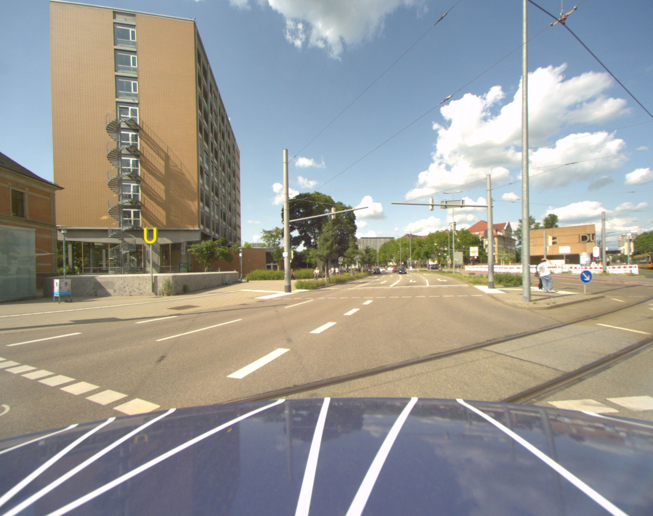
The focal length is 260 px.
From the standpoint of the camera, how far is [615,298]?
12.1 m

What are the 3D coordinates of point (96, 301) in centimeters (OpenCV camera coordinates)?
(-1340, 253, 1498)

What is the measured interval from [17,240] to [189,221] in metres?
23.5

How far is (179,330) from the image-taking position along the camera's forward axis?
8.03m

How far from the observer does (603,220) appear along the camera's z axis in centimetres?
2930

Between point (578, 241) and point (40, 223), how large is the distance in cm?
7249

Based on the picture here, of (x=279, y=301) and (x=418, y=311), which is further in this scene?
(x=279, y=301)

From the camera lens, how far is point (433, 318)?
850 cm

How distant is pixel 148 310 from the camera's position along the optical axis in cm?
1210

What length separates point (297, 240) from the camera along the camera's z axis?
209ft

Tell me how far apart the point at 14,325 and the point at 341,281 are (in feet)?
77.9

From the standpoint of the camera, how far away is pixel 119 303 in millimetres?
13983

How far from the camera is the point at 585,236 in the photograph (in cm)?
4250

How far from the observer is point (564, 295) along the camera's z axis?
43.6ft

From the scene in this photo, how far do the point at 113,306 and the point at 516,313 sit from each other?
58.8 feet

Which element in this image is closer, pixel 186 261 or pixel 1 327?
pixel 1 327

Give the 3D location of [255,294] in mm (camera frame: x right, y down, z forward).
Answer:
(-5186, 2669, 18853)

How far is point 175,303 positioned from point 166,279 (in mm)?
3322

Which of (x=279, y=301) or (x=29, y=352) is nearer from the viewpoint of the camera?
(x=29, y=352)

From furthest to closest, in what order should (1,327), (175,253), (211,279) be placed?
(175,253)
(211,279)
(1,327)

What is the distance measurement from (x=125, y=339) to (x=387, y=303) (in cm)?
1018

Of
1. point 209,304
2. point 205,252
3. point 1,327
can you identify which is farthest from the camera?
point 205,252

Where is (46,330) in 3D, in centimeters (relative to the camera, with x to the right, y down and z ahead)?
(-930, 241, 850)
